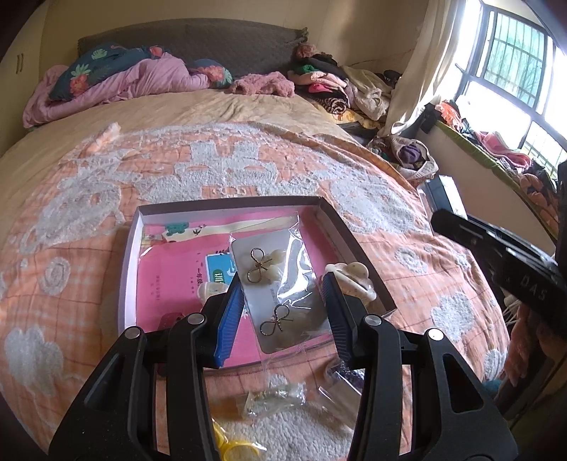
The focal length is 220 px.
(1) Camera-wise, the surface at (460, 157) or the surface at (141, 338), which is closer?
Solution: The surface at (141, 338)
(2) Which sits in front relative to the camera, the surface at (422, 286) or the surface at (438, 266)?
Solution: The surface at (422, 286)
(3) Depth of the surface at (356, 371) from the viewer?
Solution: 18.1 cm
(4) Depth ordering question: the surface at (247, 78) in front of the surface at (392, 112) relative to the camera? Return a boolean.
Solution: True
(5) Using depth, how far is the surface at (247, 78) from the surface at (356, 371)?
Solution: 150.0 cm
